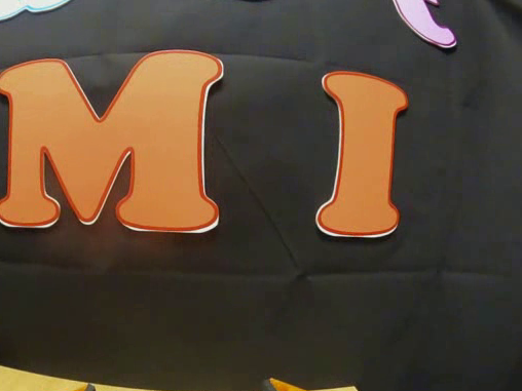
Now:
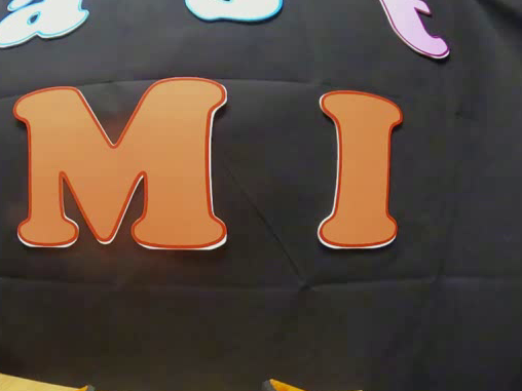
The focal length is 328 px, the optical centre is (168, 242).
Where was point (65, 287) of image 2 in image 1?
[45, 271]
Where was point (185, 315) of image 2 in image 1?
[172, 303]
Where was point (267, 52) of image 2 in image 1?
[268, 30]
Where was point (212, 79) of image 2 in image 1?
[208, 53]
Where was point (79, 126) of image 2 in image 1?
[64, 99]
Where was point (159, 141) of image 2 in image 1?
[149, 115]
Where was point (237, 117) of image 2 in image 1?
[234, 93]
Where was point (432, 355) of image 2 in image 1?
[427, 352]
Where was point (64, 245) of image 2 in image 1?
[44, 225]
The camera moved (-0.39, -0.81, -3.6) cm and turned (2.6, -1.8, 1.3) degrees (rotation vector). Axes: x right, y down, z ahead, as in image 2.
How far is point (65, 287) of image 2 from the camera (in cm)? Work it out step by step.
In image 1: (45, 271)
Lens distortion: too large to triangulate
Depth ≈ 57.0 cm
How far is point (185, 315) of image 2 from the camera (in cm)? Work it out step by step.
In image 1: (172, 303)
Lens distortion: too large to triangulate
Depth ≈ 55.6 cm
